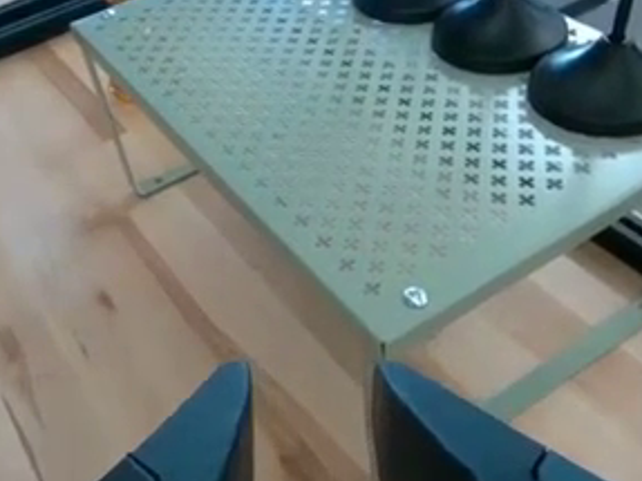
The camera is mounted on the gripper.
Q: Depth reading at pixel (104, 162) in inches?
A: 22.6 in
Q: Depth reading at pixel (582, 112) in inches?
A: 13.2 in
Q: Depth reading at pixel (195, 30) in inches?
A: 17.1 in
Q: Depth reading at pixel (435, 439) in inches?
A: 3.2 in
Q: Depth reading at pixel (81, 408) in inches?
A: 16.1 in
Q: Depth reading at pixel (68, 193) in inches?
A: 21.6 in
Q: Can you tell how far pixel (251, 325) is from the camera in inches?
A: 17.6 in
